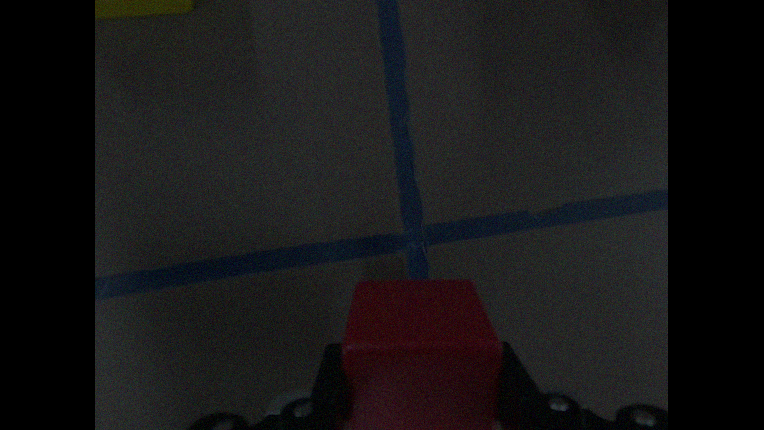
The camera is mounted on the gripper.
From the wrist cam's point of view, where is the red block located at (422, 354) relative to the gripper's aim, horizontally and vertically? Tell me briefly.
The move is 0.0 centimetres to the right and 1.5 centimetres up.

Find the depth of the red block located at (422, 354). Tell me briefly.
The red block located at (422, 354) sits about 13.6 centimetres away.

